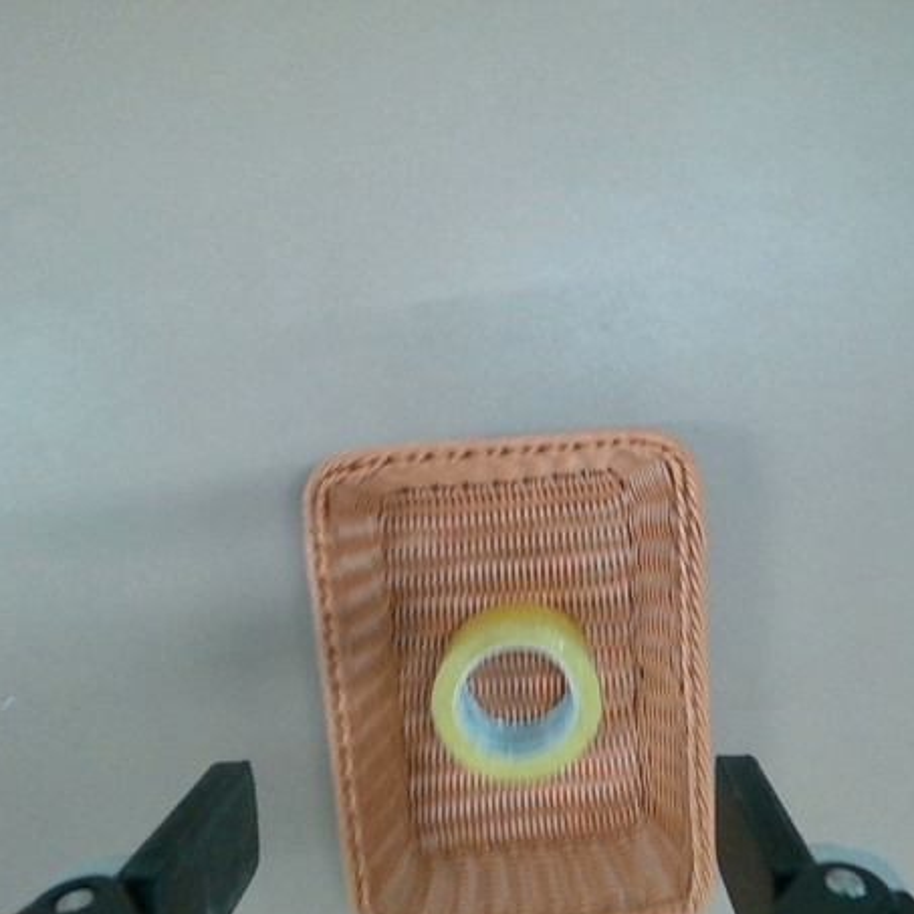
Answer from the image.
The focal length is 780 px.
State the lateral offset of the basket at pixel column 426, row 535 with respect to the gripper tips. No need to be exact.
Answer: left: 6 cm
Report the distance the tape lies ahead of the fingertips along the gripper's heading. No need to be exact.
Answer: 35 cm
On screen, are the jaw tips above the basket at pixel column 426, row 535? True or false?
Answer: false
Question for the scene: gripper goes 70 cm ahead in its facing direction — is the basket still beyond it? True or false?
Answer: false
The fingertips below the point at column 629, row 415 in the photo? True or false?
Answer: true
